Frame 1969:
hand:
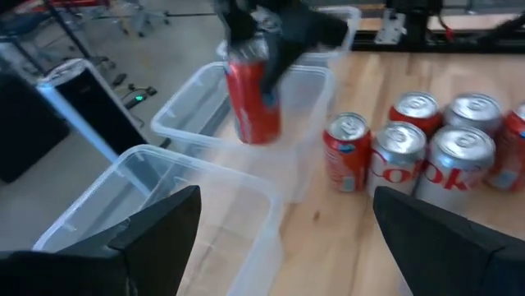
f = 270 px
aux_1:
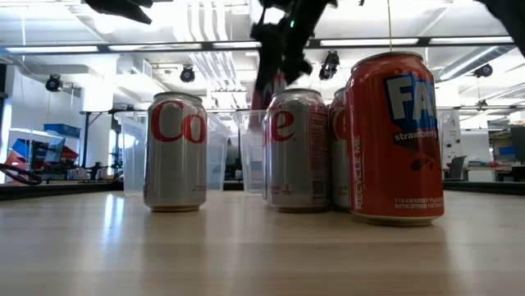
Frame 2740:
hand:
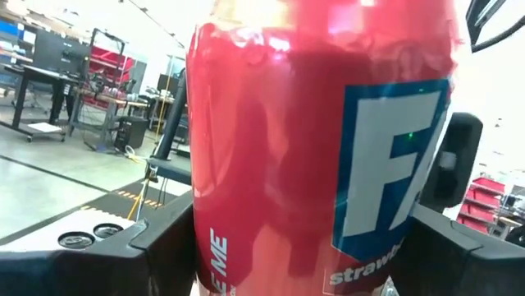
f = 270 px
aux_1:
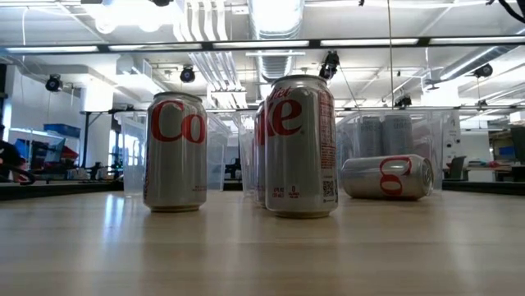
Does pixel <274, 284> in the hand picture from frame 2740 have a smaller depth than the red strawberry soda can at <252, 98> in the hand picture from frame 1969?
yes
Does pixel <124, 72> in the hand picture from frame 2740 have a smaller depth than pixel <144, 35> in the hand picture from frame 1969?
no
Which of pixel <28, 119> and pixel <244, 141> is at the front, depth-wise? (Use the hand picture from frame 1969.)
pixel <244, 141>
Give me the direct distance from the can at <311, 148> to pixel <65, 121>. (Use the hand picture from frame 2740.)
~612.7 cm
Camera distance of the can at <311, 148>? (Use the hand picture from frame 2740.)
~6.0 cm
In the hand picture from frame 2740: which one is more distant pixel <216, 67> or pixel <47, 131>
pixel <47, 131>
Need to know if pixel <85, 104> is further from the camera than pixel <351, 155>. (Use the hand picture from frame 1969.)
yes
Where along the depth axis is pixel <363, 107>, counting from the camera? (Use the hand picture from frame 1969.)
~55.4 cm
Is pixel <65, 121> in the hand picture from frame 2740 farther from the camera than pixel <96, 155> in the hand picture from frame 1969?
yes
